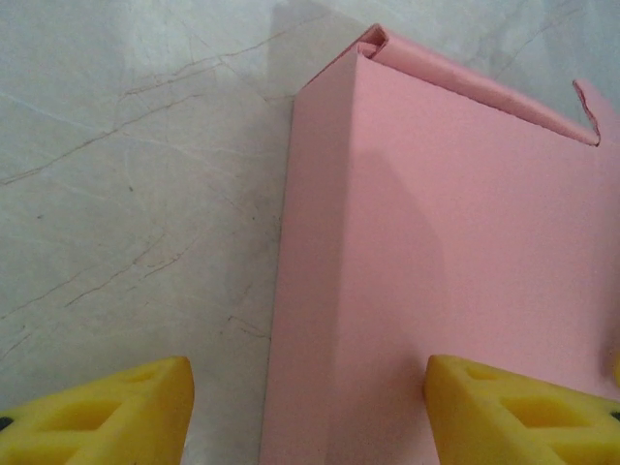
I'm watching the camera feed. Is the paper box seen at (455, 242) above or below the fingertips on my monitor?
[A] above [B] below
[A] above
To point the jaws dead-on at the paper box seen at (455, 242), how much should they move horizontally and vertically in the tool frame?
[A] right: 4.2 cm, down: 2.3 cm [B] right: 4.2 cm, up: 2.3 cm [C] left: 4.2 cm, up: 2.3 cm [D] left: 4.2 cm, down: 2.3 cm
[B] right: 4.2 cm, up: 2.3 cm
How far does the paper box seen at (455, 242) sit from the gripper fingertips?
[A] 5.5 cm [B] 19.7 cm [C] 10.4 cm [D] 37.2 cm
[A] 5.5 cm
